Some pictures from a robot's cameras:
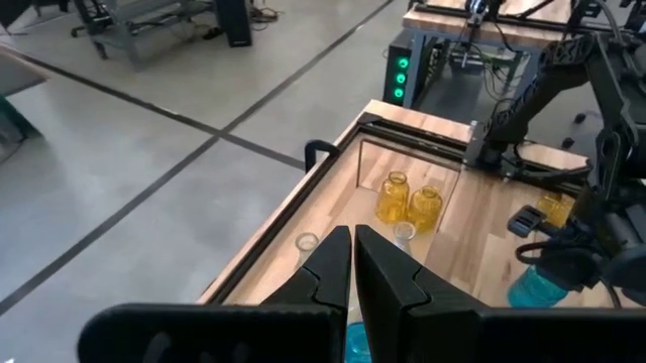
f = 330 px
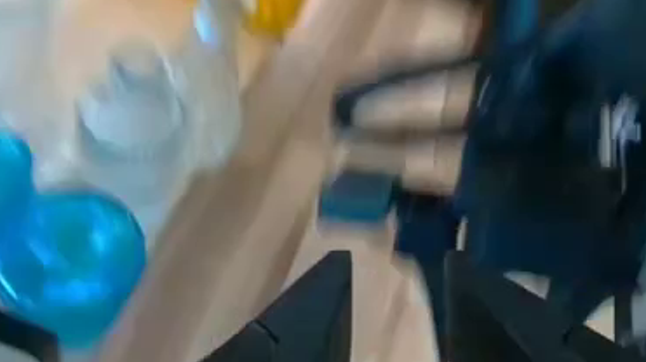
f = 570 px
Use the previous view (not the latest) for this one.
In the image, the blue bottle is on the right.
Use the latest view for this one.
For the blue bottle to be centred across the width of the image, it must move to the right.
